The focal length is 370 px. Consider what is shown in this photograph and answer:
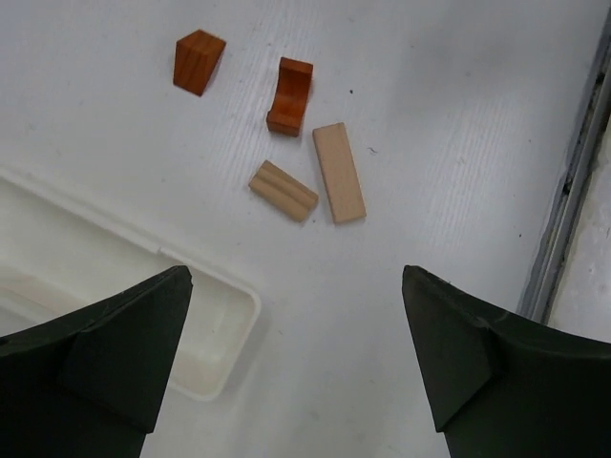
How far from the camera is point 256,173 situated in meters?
0.341

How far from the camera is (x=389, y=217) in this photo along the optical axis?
1.179ft

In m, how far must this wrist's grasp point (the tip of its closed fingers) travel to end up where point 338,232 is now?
0.212

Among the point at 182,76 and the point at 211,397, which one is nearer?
the point at 211,397

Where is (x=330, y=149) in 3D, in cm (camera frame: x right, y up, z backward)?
(2.1, 7.8, -34.5)

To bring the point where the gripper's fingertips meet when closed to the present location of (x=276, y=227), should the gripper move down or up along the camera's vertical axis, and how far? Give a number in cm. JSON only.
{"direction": "up", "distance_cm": 2.3}

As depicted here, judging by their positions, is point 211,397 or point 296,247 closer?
point 211,397

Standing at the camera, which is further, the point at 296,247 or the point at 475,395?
the point at 296,247

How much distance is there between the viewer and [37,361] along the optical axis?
69 mm

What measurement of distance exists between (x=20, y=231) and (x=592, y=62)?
573mm

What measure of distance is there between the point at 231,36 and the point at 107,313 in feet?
1.084

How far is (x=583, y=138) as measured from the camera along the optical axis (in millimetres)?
366

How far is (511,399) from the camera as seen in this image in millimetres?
72

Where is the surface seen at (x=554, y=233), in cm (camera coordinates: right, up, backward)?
(24.3, 0.1, -36.5)

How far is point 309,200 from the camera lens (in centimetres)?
34.3

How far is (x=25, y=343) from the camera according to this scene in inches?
3.00

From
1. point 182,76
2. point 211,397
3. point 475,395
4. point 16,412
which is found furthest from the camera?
point 182,76

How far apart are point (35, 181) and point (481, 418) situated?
1.328 feet

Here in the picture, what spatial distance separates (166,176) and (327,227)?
0.160 m

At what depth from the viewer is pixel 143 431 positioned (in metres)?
0.112

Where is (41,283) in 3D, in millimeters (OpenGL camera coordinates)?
(-244, -45, -338)

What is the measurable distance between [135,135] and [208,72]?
90 mm

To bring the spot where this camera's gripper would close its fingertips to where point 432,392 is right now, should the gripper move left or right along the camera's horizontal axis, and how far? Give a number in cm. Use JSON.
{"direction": "right", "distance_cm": 4.5}

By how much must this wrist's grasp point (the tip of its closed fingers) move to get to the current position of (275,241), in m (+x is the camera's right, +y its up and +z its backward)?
(-0.025, 0.009, -0.206)

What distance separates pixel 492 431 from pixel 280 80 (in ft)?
1.060

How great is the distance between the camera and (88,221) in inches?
13.67

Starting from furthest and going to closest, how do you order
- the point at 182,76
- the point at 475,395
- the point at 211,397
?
the point at 182,76 > the point at 211,397 > the point at 475,395
